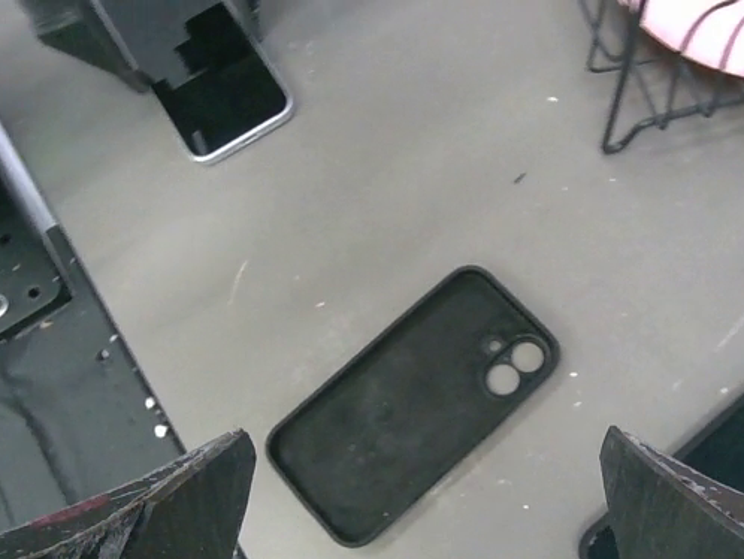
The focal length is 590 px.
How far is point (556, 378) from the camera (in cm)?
30.8
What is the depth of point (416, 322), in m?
0.32
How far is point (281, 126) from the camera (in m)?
0.35
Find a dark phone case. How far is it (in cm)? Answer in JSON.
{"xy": [374, 440], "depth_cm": 30.3}
